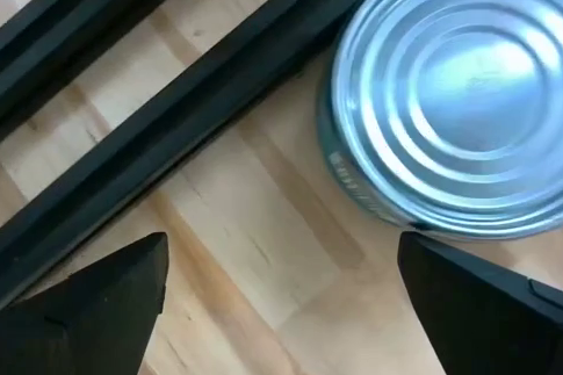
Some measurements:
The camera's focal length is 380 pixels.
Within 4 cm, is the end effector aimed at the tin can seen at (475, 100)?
No.
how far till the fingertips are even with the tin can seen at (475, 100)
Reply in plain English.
The tin can seen at (475, 100) lies ahead of the gripper tips, along the gripper axis, by 0.5 cm.
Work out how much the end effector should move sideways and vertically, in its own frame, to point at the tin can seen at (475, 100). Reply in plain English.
Aligning the claw with the tin can seen at (475, 100) in the tool frame takes 5.0 cm to the right and 4.1 cm up.
